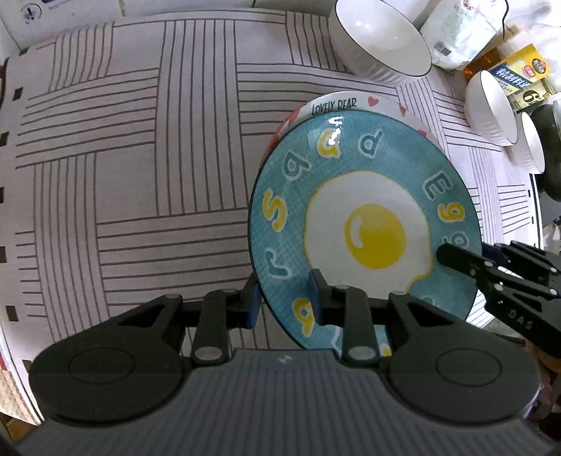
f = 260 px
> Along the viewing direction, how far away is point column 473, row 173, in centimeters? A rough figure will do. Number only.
30
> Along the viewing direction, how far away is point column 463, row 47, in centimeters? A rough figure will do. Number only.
23
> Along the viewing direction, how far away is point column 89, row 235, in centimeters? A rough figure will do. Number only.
17
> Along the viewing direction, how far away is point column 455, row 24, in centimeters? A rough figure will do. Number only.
21
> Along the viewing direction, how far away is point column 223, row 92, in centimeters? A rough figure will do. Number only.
21
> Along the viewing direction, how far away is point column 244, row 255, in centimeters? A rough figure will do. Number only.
20
